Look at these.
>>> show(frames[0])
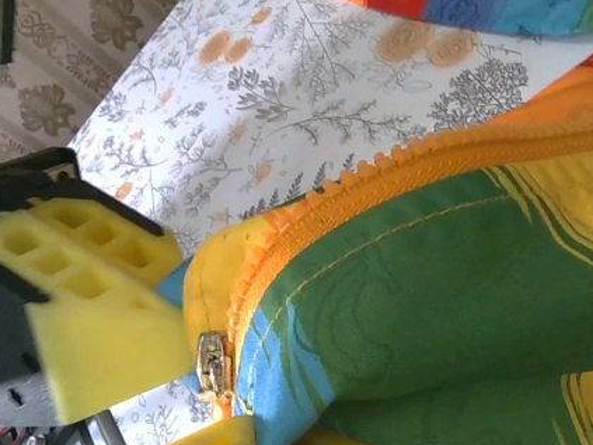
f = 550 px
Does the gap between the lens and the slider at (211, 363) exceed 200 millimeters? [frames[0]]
no
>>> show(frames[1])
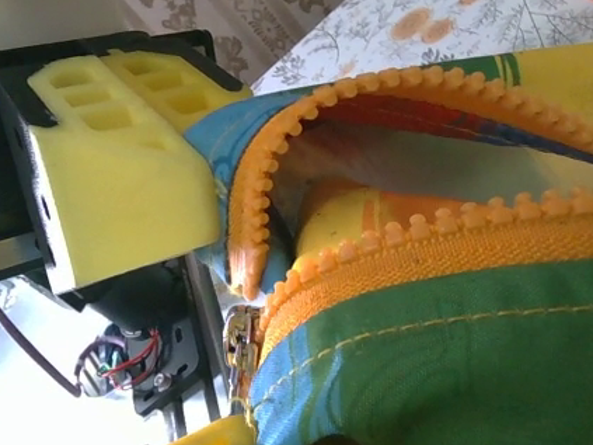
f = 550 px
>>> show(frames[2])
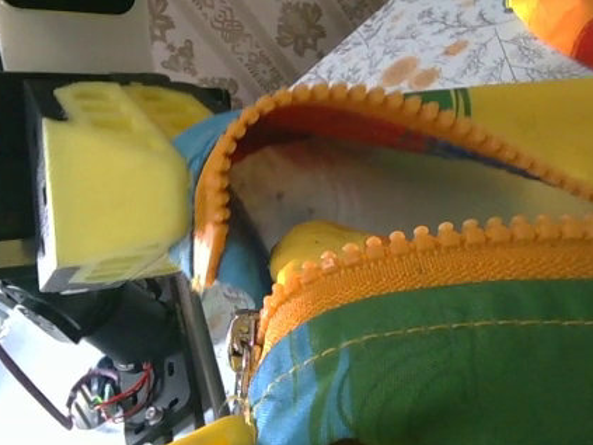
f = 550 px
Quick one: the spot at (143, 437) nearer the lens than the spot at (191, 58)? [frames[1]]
no
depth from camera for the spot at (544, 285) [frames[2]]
77 millimeters
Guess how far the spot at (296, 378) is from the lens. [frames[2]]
74 millimeters
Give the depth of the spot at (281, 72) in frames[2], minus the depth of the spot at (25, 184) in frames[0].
570 millimeters
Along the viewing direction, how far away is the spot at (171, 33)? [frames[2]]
664 millimeters
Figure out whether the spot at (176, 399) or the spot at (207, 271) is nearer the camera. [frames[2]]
the spot at (207, 271)
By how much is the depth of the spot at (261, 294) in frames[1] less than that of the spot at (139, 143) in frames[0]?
418 millimeters
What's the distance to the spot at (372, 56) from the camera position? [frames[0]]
383 millimeters
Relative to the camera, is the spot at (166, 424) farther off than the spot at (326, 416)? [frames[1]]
yes
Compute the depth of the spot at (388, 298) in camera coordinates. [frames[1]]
72 millimeters
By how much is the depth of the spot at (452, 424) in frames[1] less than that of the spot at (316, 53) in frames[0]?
351 millimeters
